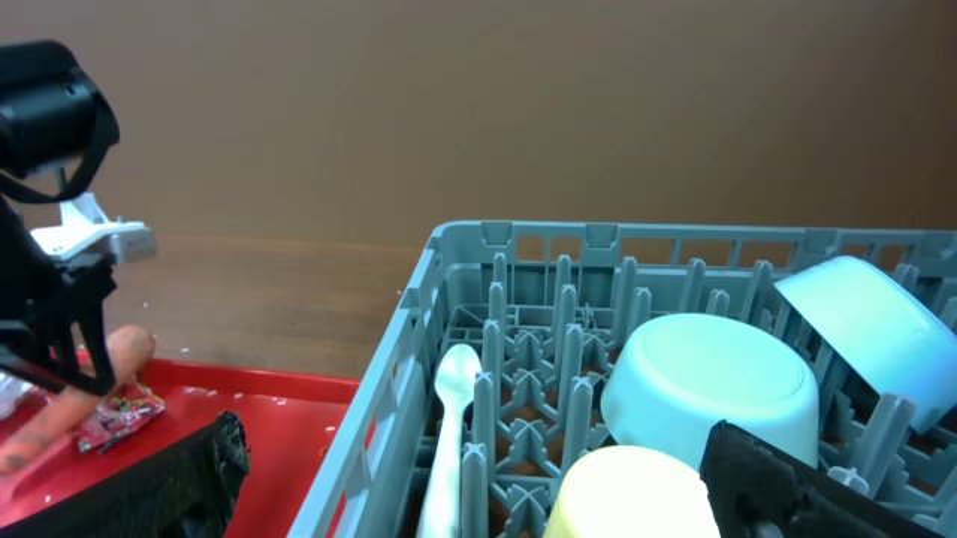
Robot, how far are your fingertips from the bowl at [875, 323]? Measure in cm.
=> 28.9 centimetres
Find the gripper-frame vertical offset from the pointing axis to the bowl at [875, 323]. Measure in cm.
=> 7.1 centimetres down
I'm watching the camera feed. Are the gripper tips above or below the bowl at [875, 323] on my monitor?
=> below
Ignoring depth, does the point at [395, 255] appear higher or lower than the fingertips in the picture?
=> higher
